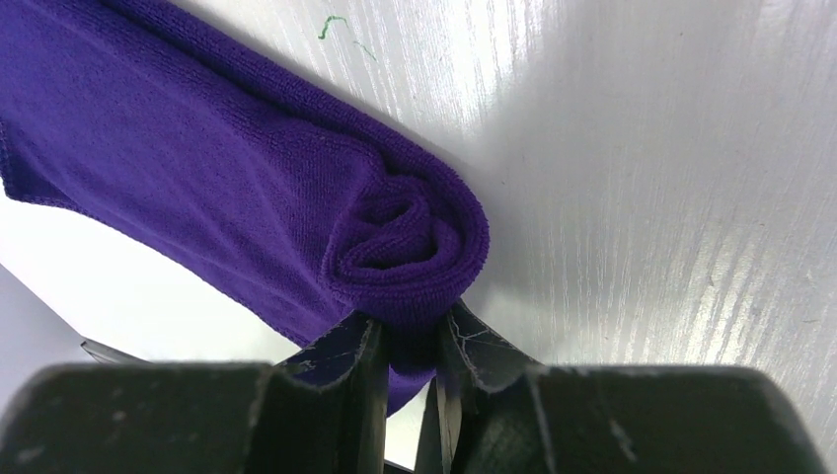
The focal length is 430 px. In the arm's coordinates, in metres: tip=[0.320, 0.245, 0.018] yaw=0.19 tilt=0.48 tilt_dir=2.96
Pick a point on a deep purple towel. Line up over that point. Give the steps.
Deep purple towel: at (170, 137)
Spot straight below the gripper: (426, 264)
Gap right in the picture ≈ -0.102 m
Gap up in the picture ≈ 0.034 m
Picture right, in the arm's axes = (cos(yaw), sin(yaw)) = (cos(0.19), sin(0.19)) = (0.982, 0.189)
Picture up, in the arm's axes = (-sin(yaw), cos(yaw)) = (-0.189, 0.982)
Move = gap right × picture right + gap up × picture up = -0.102 × (0.982, 0.189) + 0.034 × (-0.189, 0.982) = (-0.107, 0.014) m
Target = tip + move = (0.320, 0.245) + (-0.107, 0.014) = (0.213, 0.259) m
Length of the move = √((-0.107)² + 0.014²) = 0.108 m
Lined up before moving (within 0.02 m)? 0.108 ≥ 0.02, so no
